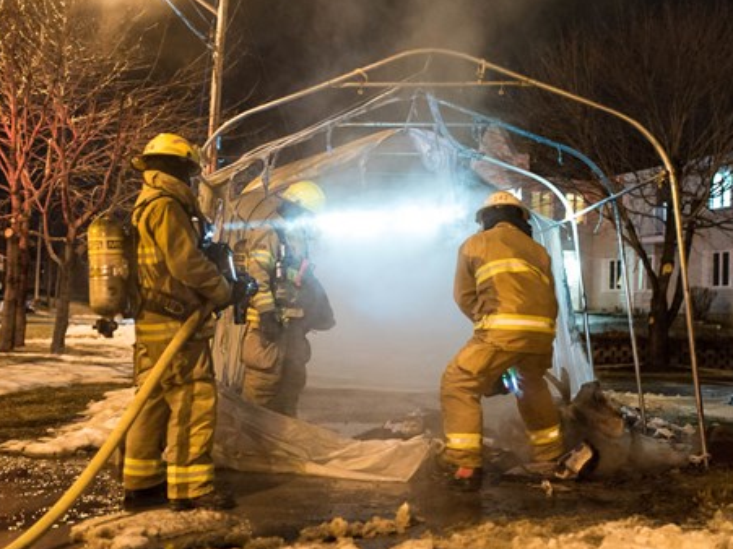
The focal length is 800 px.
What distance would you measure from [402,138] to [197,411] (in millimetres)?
5722

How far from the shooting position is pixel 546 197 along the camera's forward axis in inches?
859

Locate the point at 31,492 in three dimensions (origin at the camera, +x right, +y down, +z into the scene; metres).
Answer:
(-2.16, 1.41, 5.27)

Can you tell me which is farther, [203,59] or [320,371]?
[203,59]

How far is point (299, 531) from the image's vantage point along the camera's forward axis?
4.36 m

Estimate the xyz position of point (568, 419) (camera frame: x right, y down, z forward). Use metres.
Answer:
(1.63, 1.18, 6.40)

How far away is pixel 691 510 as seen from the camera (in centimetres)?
479

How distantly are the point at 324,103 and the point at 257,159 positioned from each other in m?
6.83

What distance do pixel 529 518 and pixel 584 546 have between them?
0.75m

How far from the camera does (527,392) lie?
5.73m

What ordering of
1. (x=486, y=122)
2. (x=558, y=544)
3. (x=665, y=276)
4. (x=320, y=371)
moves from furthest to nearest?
1. (x=665, y=276)
2. (x=320, y=371)
3. (x=486, y=122)
4. (x=558, y=544)

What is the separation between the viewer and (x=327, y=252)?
41.2 ft

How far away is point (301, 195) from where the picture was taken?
8.01 meters

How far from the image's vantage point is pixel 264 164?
7.89 meters

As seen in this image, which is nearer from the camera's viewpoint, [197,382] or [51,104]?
[197,382]

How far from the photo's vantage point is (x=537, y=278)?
18.7 feet

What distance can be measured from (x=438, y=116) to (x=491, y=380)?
11.1ft

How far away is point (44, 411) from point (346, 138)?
5.18m

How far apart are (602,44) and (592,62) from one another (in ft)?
1.58

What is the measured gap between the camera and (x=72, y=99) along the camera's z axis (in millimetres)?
15882

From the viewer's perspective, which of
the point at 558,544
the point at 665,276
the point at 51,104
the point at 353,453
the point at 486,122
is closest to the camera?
the point at 558,544

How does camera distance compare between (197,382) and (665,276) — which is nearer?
(197,382)

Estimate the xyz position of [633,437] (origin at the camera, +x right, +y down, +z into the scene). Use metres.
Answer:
(2.09, 1.28, 6.16)
